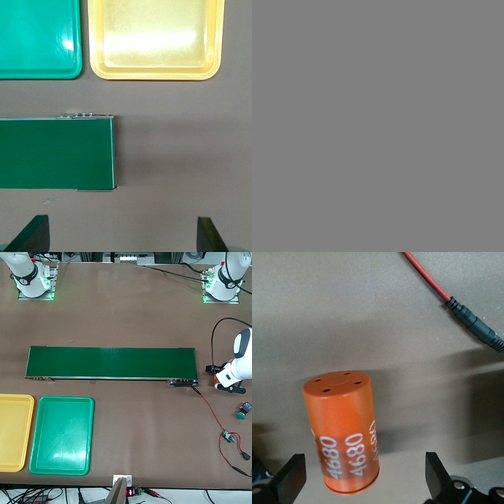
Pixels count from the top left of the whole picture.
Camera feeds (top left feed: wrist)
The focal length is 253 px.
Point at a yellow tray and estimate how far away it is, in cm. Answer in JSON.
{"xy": [157, 25], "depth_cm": 52.0}
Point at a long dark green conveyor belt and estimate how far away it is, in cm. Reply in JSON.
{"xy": [23, 153], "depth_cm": 51.9}
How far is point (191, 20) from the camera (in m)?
0.515
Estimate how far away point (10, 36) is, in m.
0.537
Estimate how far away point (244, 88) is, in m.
0.540
